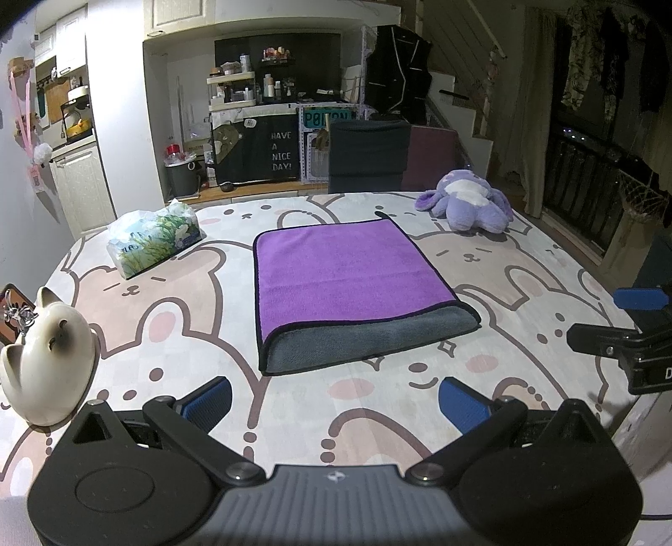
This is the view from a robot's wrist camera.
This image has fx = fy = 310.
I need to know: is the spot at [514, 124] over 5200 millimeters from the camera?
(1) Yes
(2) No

(2) No

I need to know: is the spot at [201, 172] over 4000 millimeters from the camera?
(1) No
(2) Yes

(1) No

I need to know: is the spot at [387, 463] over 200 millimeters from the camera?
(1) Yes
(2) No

(1) Yes

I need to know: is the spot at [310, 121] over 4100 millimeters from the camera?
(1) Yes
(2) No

(2) No

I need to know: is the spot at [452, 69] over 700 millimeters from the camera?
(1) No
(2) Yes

(2) Yes

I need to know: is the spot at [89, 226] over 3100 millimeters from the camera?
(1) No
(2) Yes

(1) No

